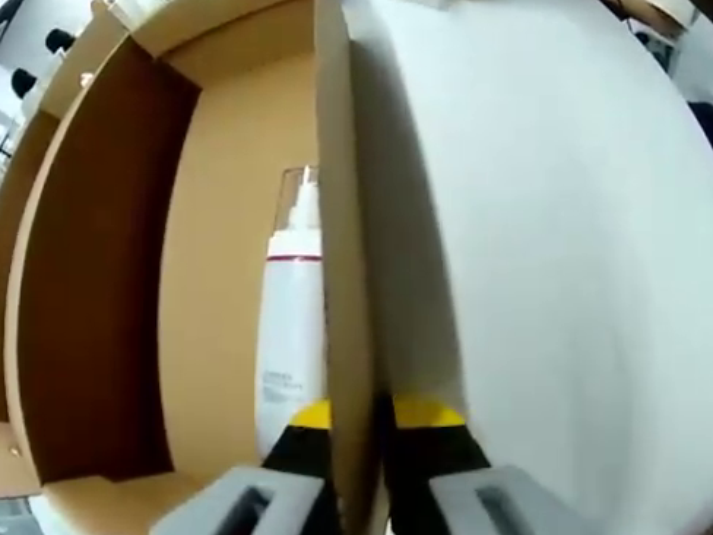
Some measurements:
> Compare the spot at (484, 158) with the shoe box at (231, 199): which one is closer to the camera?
That's the spot at (484, 158).
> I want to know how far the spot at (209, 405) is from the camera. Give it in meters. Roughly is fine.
I'd estimate 0.14 m.
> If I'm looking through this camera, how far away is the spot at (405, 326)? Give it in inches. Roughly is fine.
Roughly 5 in.
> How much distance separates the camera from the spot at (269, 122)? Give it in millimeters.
Somewhere near 179 mm.
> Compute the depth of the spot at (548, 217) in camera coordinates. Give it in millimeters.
Its depth is about 128 mm.
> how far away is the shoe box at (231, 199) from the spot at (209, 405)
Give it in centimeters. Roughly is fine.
Roughly 12 cm in a straight line.
